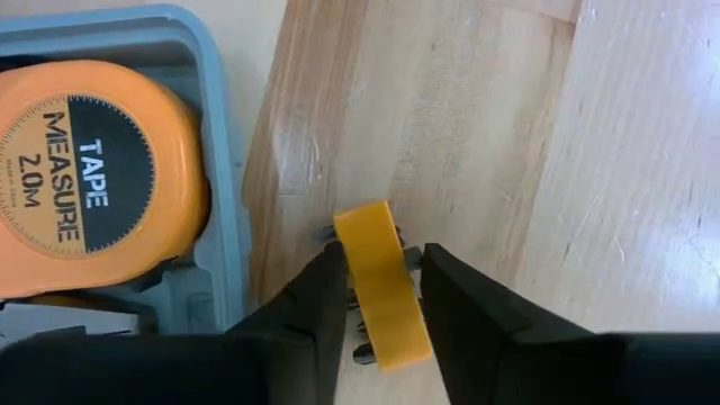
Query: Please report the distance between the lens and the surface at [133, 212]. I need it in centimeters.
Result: 9.2 cm
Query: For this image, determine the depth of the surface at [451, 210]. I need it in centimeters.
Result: 11.8 cm
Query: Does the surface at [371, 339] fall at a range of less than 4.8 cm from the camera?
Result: no
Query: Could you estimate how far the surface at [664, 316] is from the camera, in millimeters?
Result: 118 mm
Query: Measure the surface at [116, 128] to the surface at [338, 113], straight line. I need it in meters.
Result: 0.062 m
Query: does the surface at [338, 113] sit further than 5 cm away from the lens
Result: yes
